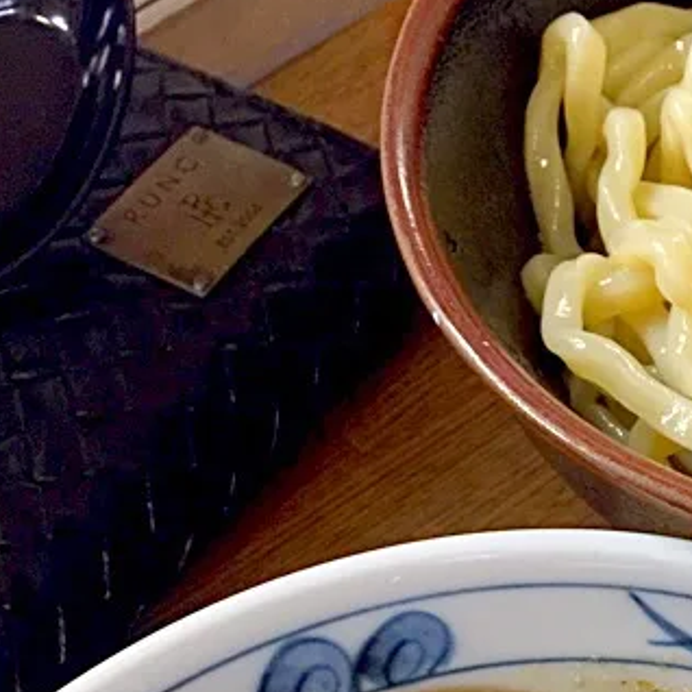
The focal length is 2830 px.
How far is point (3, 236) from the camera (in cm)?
50.2
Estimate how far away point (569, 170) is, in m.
0.506
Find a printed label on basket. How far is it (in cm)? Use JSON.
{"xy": [199, 209], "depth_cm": 53.9}
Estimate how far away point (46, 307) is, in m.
0.528
